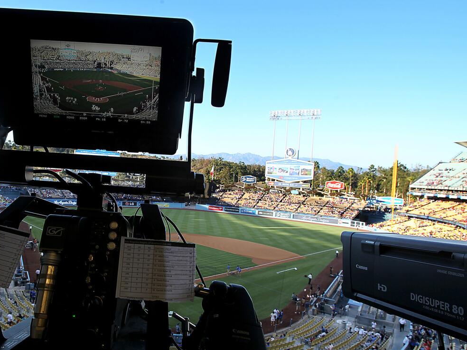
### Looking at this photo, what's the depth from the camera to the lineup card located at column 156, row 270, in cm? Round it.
54 cm

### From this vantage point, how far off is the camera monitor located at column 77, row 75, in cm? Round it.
55 cm

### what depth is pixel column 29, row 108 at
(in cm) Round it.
56 cm

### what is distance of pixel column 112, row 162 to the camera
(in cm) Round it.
55 cm

